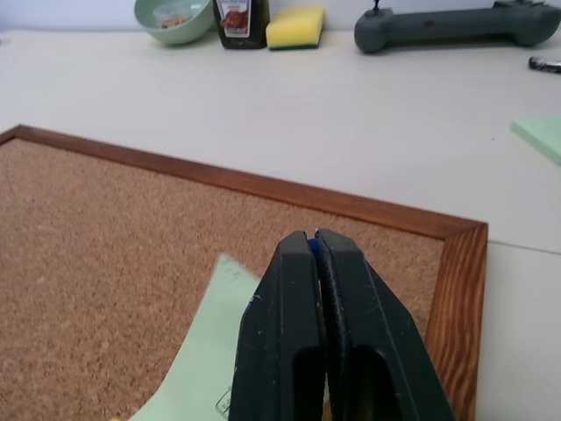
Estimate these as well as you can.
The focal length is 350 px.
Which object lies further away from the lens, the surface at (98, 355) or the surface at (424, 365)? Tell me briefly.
The farther one is the surface at (98, 355).
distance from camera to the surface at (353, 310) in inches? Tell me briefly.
2.5 inches from the camera.
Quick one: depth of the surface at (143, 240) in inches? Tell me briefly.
The camera is 7.4 inches from the surface at (143, 240).
